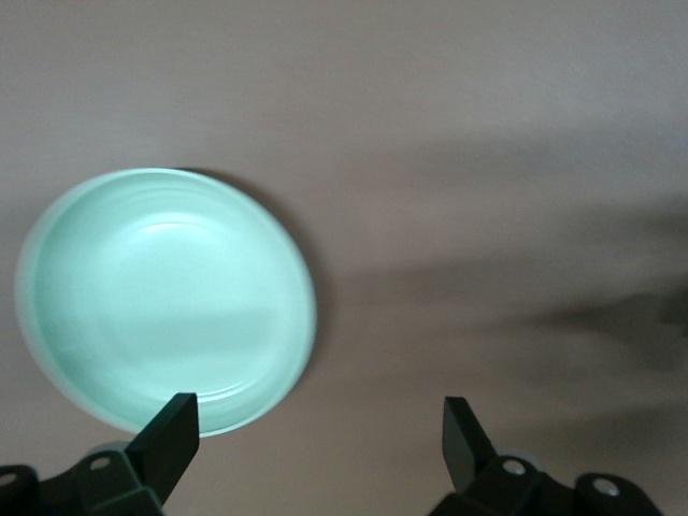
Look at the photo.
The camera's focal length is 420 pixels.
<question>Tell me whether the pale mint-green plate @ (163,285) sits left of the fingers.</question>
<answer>Yes.</answer>
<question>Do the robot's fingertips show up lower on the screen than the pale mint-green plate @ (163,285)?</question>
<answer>Yes.</answer>
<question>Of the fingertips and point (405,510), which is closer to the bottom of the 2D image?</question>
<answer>Point (405,510).</answer>
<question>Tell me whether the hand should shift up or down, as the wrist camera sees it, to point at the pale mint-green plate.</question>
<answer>Up.</answer>
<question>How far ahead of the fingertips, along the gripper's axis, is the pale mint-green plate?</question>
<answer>14.3 cm.</answer>
